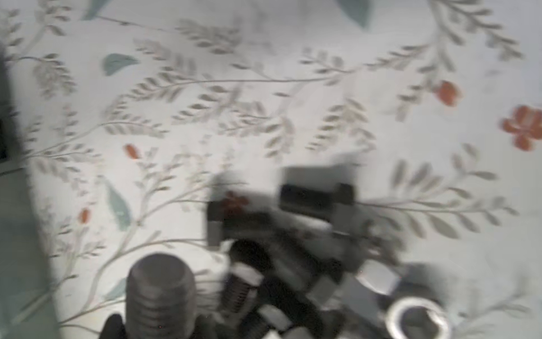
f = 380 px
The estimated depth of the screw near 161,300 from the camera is 3.0 in.
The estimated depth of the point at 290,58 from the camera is 7.6 in.
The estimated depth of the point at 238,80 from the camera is 7.7 in.
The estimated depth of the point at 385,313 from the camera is 8.1 in.
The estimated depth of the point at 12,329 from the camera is 7.1 in.
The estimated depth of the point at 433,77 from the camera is 7.6 in.
